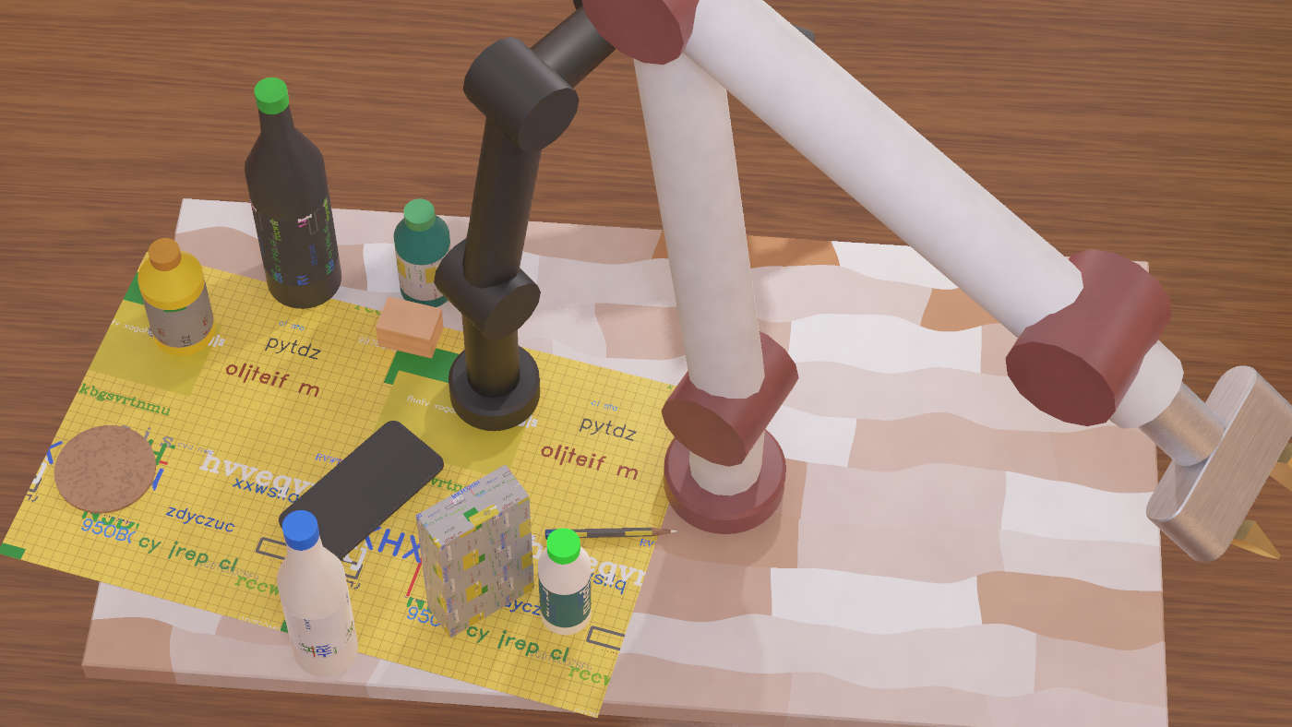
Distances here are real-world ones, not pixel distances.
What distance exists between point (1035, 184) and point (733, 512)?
3.834 ft

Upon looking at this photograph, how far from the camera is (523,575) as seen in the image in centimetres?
234.4

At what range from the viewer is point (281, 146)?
2.364m

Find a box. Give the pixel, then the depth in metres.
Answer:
(476,551), 2.251 metres

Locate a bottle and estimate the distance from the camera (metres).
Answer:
(175, 299), 2.439 metres

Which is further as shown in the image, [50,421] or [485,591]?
[50,421]

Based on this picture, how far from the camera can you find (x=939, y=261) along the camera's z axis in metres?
1.867

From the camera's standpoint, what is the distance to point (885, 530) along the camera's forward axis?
7.935 ft

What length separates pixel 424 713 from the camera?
296.4 cm

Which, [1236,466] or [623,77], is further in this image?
[623,77]

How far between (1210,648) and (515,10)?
4.309 ft

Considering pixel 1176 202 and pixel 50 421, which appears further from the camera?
pixel 1176 202

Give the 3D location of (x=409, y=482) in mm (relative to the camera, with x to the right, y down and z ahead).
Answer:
(-228, 115, 2432)

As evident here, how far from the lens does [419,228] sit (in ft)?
8.066

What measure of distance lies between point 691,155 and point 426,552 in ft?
1.568

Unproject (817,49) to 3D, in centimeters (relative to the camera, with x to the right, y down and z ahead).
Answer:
(12.7, -23.3, 187.5)

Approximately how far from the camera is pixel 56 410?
10.458 feet

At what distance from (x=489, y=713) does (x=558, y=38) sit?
3.338 ft

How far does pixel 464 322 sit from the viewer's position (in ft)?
7.769
